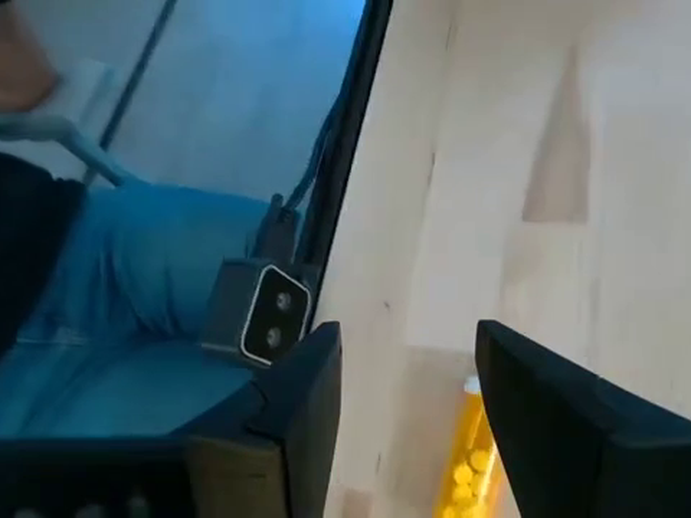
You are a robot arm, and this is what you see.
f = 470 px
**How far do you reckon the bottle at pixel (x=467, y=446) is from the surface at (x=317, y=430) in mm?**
Roughly 141 millimeters

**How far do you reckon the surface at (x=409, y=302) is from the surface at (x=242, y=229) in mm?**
Roughly 335 millimeters

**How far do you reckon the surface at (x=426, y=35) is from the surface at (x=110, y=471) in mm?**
Roughly 327 millimeters

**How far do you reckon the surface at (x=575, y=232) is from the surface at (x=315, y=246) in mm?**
Roughly 138 millimeters

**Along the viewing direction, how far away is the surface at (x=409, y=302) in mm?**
Roughly 238 millimeters

